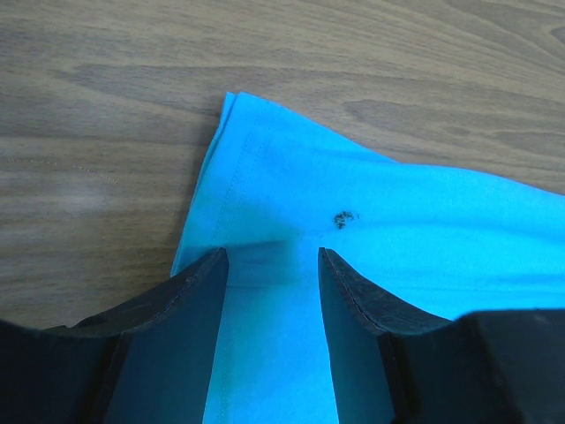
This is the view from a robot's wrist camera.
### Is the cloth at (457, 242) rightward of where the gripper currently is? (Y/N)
Y.

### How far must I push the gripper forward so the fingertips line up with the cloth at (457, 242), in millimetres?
36 mm.

